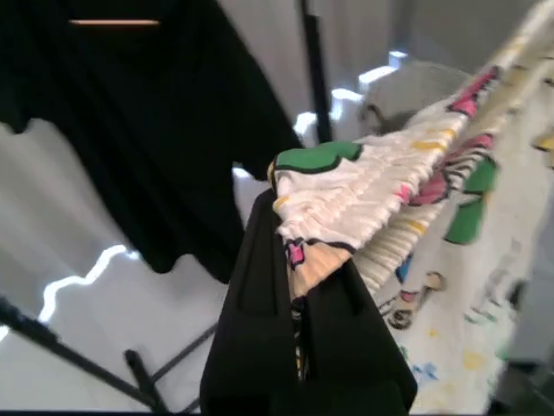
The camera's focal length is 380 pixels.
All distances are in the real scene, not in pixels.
The distance separating the spot at column 187, row 279 and the spot at column 136, row 40 is roughly 0.913 m.
The camera's distance to the spot at column 102, row 299 comes out to 1.250 m.
As the crow flies, the spot at column 70, row 41 to the spot at column 192, row 76 is 0.166 m.
Between the spot at column 199, row 47 and the spot at column 146, row 342, the lens is nearest to the spot at column 199, row 47.
In the comparison between the spot at column 187, row 279 and the spot at column 136, row 40, the closer to the camera is the spot at column 136, row 40.
The camera's distance to the spot at column 70, row 41 comes out to 0.474 m.
The estimated depth of the spot at column 192, row 76 from the camera is 0.493 m.
